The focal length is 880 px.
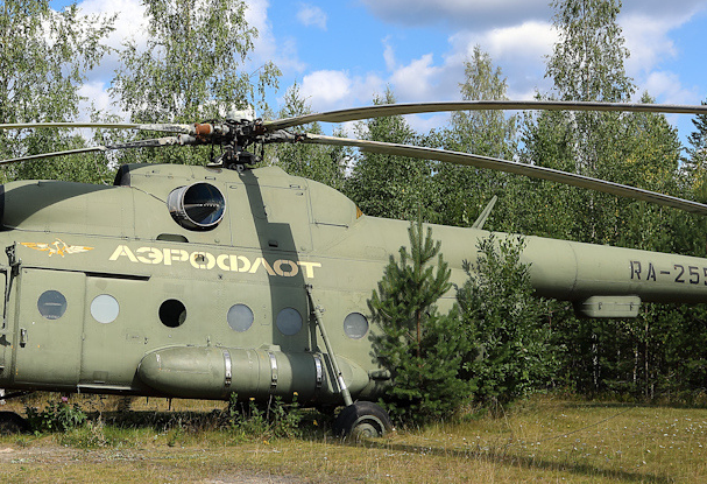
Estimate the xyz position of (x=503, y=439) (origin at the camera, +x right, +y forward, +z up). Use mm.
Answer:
(2674, 16795, -3666)

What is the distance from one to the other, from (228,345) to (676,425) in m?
10.4

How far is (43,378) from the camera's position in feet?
46.6

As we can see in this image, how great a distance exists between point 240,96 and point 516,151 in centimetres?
2092

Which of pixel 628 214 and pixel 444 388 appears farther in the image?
pixel 628 214

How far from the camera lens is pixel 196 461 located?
13.3m

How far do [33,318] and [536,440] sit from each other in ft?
31.0

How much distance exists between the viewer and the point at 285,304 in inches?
627

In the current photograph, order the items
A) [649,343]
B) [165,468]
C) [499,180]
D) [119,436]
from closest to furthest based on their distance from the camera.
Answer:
[165,468] < [119,436] < [649,343] < [499,180]

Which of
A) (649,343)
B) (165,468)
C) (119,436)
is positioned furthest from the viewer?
(649,343)

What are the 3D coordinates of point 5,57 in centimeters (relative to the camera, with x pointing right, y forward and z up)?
(-1065, 2584, 563)

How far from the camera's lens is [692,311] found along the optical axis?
82.2 ft

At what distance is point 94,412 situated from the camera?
1917 cm

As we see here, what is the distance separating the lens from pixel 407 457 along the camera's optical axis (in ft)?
46.8

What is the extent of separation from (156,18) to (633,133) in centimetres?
2128

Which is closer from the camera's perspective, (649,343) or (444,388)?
(444,388)

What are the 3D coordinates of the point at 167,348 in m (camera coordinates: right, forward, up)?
(-3.25, 14.83, -1.84)

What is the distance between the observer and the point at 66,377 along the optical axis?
14353mm

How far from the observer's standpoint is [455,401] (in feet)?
55.6

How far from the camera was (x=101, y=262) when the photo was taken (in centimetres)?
1471

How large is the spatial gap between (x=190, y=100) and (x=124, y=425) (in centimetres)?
1531

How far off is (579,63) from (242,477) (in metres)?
32.1
